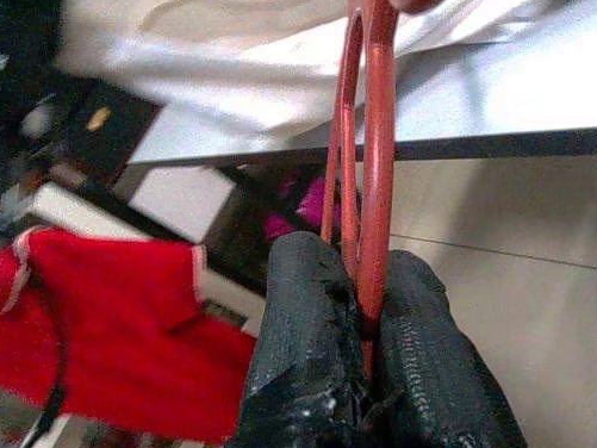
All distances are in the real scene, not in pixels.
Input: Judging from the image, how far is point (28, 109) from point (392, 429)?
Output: Around 19.2 centimetres
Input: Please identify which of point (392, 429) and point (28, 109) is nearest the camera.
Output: Point (392, 429)
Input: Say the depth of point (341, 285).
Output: Around 7.0 centimetres
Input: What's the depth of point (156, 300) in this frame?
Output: Around 63.9 centimetres
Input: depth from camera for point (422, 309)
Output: Around 7.0 centimetres
